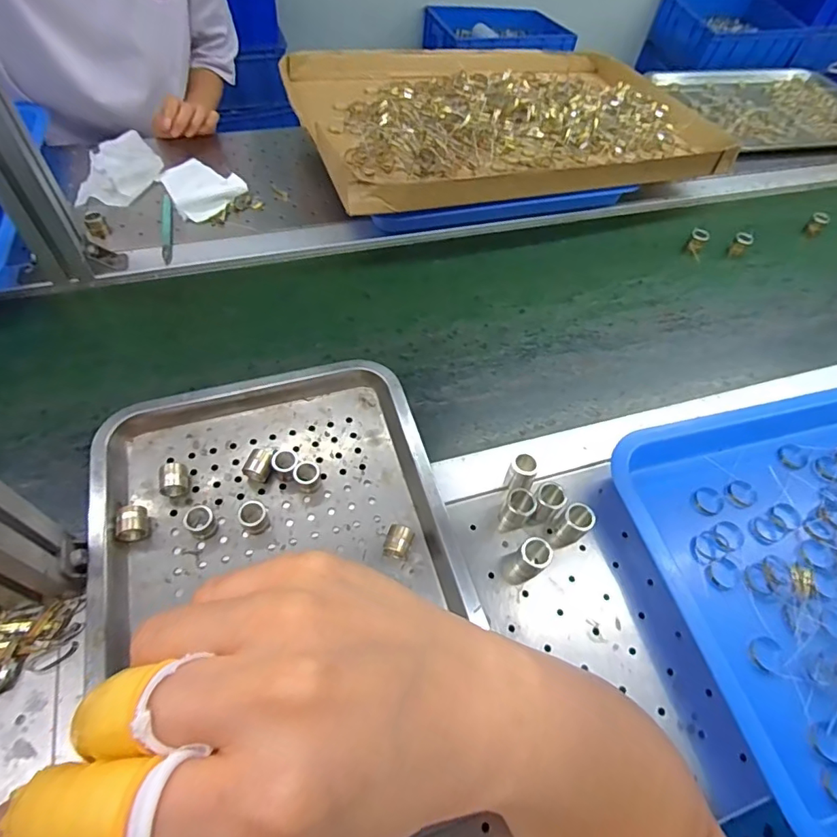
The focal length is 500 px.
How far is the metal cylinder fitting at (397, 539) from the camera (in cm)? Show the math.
Opposite edges: (404, 525), (393, 557)
Real size ≈ 2.6 cm
Size in the image = sqrt((404 - 393)^2 + (557 - 525)^2) = 34 px
Depth = focal length * real size / size in the image = 500 * 2.6 / 34 = 38.2 cm
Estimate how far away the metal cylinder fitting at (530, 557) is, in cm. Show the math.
Opposite edges: (507, 577), (549, 543)
Real size ≈ 4.0 cm
Size in the image = sqrt((549 - 507)^2 + (577 - 543)^2) = 54 px
Depth = focal length * real size / size in the image = 500 * 4.0 / 54 = 37.0 cm
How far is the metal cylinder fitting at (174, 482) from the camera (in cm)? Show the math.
Opposite edges: (174, 461), (174, 499)
Real size ≈ 2.9 cm
Size in the image = 499 - 461 = 38 px
Depth = focal length * real size / size in the image = 500 * 2.9 / 38 = 38.2 cm
